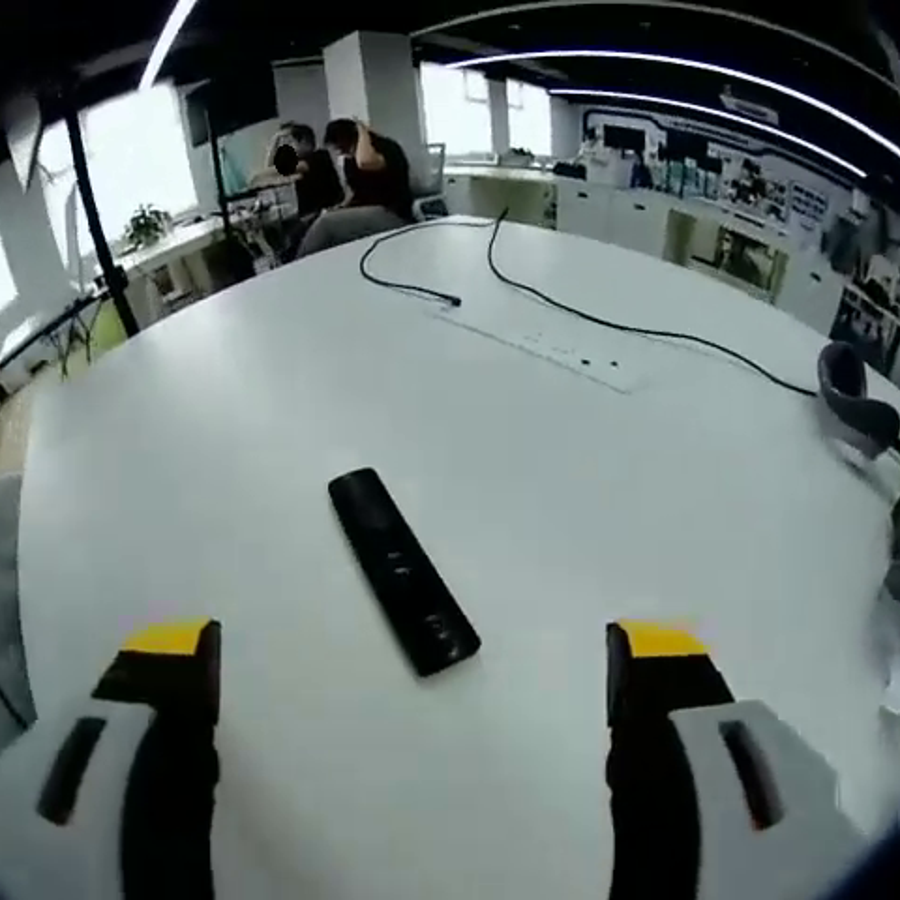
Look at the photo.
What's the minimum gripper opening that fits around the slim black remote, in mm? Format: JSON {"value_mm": 36}
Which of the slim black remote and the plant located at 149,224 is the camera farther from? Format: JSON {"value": "plant"}
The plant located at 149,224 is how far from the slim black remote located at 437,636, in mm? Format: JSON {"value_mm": 3399}
